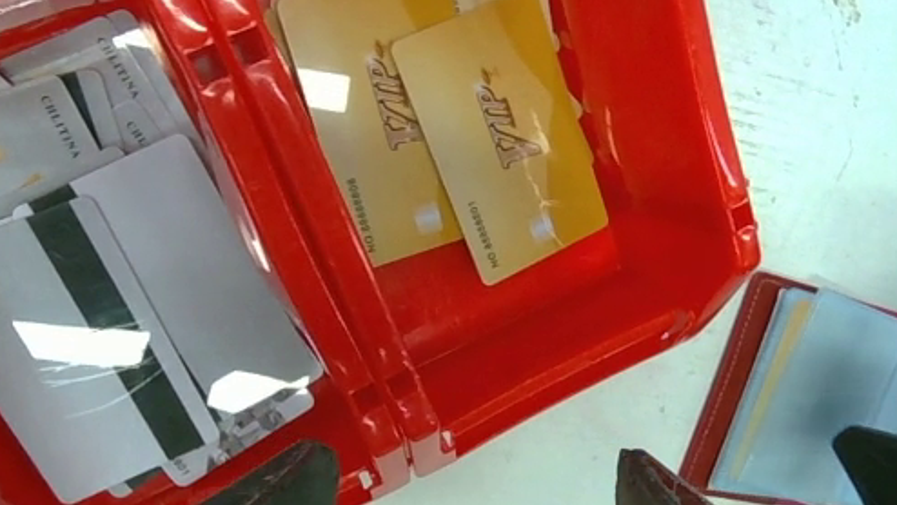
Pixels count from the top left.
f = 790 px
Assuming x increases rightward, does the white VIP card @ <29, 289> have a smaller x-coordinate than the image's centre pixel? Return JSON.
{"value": "yes"}
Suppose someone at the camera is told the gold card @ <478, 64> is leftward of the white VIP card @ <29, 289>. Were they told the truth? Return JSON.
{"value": "no"}
